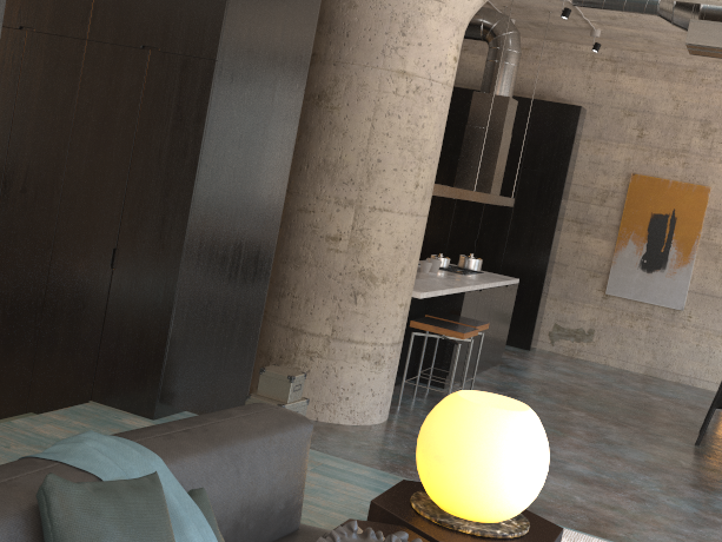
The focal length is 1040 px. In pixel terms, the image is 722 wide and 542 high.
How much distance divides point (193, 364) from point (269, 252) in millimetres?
845

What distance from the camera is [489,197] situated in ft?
33.8

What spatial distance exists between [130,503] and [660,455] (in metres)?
7.24

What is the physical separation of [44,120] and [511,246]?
8493 millimetres

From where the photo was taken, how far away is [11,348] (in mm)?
5242

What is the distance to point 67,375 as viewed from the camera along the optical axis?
512 cm

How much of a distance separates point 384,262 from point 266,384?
234 centimetres

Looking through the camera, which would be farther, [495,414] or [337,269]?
[337,269]

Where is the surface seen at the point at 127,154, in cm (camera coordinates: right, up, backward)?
(-112, 56, -497)

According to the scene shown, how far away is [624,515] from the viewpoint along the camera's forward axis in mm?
6562

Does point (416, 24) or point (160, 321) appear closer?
point (160, 321)

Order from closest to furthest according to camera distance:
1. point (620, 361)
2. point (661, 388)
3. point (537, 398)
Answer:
1. point (537, 398)
2. point (661, 388)
3. point (620, 361)

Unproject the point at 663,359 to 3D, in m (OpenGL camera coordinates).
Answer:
(3.64, -1.07, -12.68)

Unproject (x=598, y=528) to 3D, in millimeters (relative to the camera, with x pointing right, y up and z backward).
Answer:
(1397, -1513, -6186)

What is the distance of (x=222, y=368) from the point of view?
5501mm

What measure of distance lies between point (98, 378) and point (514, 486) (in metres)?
2.40

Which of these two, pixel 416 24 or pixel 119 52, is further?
pixel 416 24

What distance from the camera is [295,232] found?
24.4 feet

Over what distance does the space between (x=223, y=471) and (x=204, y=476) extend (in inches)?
3.0

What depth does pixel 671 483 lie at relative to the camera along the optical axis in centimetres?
761

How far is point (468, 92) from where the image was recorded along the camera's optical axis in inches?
513

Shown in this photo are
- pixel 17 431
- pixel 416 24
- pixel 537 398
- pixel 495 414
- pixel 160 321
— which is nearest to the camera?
pixel 495 414

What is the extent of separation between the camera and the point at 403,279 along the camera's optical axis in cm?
752
